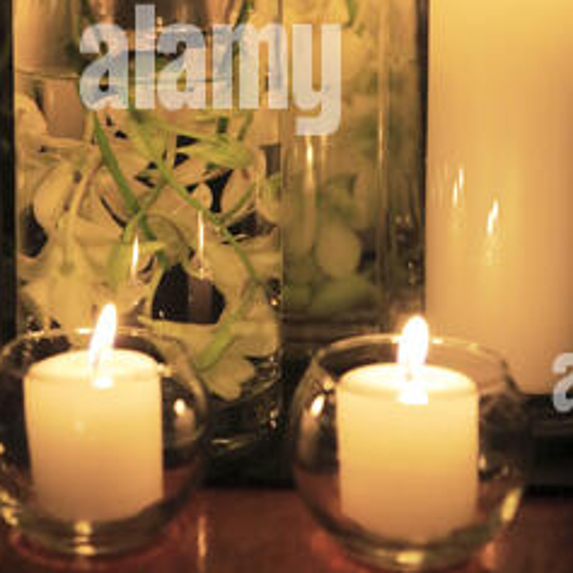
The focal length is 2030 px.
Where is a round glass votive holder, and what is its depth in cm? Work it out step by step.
Pixel: (409, 450)
Opposite edges: (296, 392), (516, 506)
Span in the image = √((516 − 296)² + (506 − 392)²) = 248 px
True span ≈ 8.7 cm
Depth = focal length × true span ÷ span in the image = 2030 × 8.7 ÷ 248 = 71.2 cm
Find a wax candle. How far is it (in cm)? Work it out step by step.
Pixel: (407, 446)
Opposite edges: (412, 322), (414, 540)
Span in the image = √((414 − 412)² + (540 − 322)²) = 218 px
True span ≈ 7.6 cm
Depth = focal length × true span ÷ span in the image = 2030 × 7.6 ÷ 218 = 70.8 cm
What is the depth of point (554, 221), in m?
0.809
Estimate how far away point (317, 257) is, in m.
0.919
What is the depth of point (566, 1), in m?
0.797
